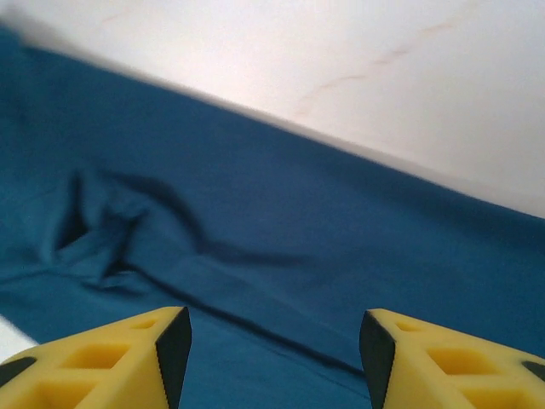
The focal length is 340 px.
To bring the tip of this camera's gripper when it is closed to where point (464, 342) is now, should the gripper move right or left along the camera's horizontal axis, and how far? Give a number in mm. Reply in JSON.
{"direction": "right", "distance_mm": 40}

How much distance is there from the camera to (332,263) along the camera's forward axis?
0.617ft

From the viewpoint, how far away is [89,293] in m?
0.248

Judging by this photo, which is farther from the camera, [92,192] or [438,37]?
[92,192]

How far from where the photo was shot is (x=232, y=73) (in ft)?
0.728

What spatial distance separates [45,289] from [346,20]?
0.294 m

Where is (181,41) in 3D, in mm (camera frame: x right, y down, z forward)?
(-64, -116, 237)

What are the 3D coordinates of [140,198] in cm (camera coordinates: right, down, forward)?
(-9.0, -0.4, 23.1)

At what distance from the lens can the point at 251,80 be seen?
0.711ft

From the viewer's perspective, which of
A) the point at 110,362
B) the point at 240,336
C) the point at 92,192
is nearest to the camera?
the point at 110,362

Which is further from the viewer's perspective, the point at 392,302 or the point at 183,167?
the point at 183,167

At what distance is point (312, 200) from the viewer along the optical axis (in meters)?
0.194

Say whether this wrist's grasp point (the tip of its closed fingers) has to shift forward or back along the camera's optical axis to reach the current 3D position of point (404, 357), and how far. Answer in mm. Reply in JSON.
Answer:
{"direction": "back", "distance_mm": 27}

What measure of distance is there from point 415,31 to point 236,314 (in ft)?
0.640

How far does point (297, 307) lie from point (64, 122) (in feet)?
0.763

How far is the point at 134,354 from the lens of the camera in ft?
0.215

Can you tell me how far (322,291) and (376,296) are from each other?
0.097ft

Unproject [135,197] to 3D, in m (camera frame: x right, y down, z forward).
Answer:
(-0.094, -0.005, 0.233)

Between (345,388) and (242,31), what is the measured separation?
22.8 cm

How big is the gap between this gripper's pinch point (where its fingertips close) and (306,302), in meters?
0.102

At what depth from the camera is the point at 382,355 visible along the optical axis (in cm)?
7.8

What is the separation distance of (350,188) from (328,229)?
1.03 inches

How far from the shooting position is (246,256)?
0.677ft

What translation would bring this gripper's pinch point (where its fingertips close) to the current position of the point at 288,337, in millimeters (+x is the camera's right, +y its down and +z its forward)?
(9, 44, 102)

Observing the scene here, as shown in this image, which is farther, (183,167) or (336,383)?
(183,167)

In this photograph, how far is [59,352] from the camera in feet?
0.215

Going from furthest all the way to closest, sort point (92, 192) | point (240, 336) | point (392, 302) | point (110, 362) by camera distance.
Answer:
1. point (92, 192)
2. point (240, 336)
3. point (392, 302)
4. point (110, 362)
